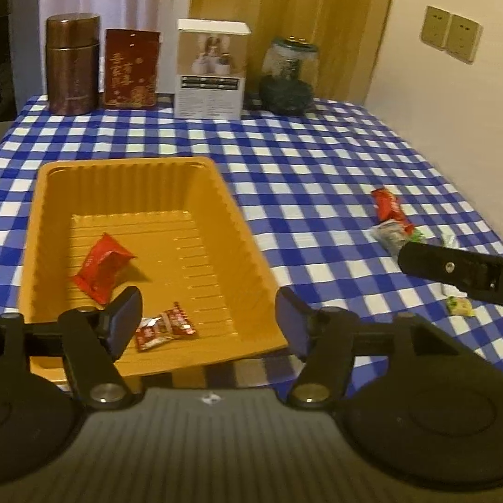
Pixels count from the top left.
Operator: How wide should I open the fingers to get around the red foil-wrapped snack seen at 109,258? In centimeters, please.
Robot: I'd say 3.5 cm.
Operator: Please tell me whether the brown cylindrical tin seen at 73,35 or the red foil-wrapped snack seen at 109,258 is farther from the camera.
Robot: The brown cylindrical tin is further.
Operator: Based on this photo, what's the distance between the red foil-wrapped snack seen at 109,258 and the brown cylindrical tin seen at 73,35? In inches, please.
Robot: Best guess: 18.1 in.
